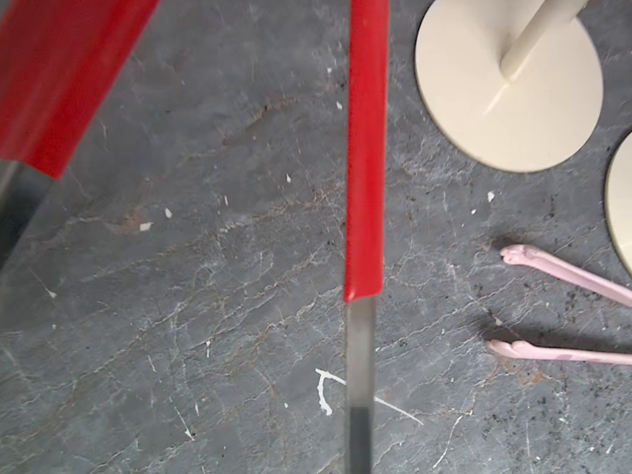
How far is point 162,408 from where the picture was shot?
0.241 meters

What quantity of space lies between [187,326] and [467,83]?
231 millimetres

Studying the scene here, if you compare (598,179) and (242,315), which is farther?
(598,179)

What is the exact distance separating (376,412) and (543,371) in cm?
11.0

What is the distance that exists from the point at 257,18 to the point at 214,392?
222mm

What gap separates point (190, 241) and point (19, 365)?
106 millimetres

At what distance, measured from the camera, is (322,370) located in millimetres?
249

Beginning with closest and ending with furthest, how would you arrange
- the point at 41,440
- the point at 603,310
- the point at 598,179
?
the point at 41,440
the point at 603,310
the point at 598,179

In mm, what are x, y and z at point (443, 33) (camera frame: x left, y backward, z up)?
(-88, -301, 129)

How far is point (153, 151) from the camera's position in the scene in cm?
27.5

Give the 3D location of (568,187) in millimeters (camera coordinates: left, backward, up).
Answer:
(-175, -287, 32)

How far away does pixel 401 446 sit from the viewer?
0.241 m

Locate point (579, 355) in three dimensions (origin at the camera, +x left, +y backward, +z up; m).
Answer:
(-0.156, -0.237, -0.066)

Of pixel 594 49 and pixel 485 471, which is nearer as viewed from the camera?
pixel 485 471

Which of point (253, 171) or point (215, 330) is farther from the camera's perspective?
point (253, 171)

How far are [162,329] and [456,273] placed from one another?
17.8 centimetres

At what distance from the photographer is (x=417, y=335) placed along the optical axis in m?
0.257

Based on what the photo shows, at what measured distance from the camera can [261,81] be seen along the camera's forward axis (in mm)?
291

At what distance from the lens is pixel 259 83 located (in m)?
0.290

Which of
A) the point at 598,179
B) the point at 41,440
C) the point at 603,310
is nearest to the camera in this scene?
the point at 41,440

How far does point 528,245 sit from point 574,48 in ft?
0.486

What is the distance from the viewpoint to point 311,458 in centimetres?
23.8

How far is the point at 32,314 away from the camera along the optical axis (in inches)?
9.83
